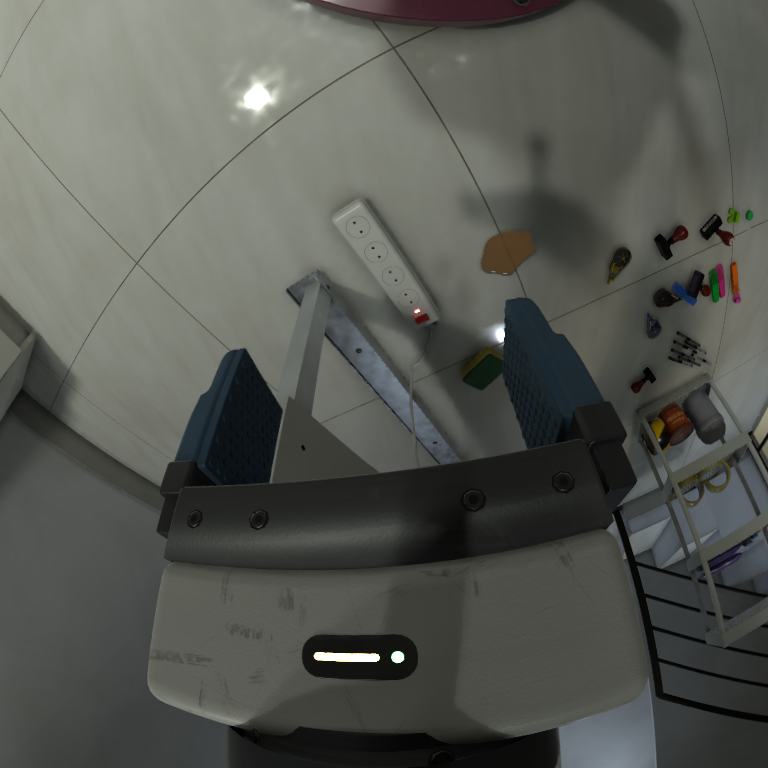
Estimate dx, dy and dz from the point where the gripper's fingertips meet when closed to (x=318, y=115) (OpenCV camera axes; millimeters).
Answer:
(-95, -388, 271)

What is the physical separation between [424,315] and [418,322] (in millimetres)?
20

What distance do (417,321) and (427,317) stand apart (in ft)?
0.069

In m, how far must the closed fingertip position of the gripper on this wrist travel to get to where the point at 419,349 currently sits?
0.616

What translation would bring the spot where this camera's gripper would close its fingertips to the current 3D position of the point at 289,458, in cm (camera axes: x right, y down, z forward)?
(-9.3, 8.4, 20.5)

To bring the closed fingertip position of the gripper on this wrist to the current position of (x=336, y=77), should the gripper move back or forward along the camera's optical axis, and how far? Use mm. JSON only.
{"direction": "forward", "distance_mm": 229}

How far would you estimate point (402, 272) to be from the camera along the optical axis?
1.869 ft

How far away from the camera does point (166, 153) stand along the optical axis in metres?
0.408

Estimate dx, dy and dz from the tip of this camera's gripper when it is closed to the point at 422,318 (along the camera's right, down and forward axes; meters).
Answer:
(0.073, -0.112, 0.501)

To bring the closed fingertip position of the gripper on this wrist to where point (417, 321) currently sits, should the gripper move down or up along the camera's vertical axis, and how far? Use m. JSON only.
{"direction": "up", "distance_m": 0.107}

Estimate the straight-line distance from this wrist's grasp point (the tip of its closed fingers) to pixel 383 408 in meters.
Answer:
0.746

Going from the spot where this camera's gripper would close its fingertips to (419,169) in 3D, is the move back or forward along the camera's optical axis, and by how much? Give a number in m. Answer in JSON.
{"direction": "forward", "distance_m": 0.340}

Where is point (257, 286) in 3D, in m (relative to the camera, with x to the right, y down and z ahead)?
(-0.240, -0.185, 0.614)

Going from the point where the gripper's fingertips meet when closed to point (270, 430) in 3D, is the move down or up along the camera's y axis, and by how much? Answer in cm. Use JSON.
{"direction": "down", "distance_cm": 2.7}

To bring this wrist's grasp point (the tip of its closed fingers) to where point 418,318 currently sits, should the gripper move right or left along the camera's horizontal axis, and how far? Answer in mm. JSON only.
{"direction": "right", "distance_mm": 65}

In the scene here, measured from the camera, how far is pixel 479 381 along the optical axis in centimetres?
76.7

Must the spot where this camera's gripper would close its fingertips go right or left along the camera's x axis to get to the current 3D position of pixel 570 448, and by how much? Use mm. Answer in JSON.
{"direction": "right", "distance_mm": 39}

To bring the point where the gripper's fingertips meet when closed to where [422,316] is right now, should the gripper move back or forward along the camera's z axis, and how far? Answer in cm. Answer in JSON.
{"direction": "forward", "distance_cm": 49.7}

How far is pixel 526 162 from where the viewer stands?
1.485 feet
